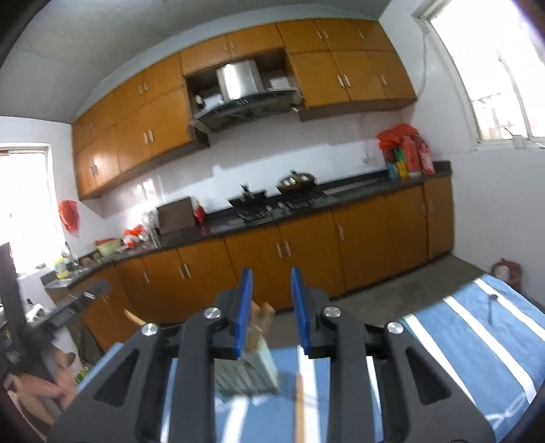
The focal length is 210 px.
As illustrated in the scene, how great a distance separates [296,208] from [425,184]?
1.059 m

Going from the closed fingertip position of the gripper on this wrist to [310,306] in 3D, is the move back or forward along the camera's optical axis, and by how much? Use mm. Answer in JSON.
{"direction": "back", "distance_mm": 41}

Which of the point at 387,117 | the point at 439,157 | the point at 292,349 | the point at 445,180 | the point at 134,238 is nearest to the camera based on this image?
the point at 292,349

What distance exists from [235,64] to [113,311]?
2.354 m

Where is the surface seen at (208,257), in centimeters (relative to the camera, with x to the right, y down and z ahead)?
(-44.9, 25.1, 143.5)

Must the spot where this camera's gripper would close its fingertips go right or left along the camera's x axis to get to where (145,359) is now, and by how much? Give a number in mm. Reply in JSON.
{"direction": "left", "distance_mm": 48}

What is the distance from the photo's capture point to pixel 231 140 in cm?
183.5

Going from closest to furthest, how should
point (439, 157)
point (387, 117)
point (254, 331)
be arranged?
1. point (254, 331)
2. point (439, 157)
3. point (387, 117)

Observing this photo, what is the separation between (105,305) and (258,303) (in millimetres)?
1312

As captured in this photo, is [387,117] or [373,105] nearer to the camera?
[373,105]

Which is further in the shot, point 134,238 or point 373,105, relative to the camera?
point 134,238

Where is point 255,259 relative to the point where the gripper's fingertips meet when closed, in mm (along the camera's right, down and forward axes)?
(-113, 221, 1301)

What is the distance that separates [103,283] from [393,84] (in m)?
2.168

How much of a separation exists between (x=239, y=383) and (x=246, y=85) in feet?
5.988

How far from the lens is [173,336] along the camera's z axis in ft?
0.244

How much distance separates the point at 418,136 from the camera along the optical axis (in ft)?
4.724

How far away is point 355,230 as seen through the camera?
137.5 centimetres

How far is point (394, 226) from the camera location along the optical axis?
1362 millimetres

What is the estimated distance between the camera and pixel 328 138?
1.805 meters

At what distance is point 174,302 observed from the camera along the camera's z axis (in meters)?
1.526

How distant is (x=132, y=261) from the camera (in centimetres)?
146.3

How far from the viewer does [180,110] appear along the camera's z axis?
4.690 feet

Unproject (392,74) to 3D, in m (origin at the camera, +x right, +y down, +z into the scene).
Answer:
(1.101, -1.340, 1.304)

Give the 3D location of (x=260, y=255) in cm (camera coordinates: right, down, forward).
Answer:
(-7.8, 22.7, 142.3)

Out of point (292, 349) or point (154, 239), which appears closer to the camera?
point (292, 349)

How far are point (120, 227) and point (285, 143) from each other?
2101 mm

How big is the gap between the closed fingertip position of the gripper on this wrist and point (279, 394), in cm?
33.4
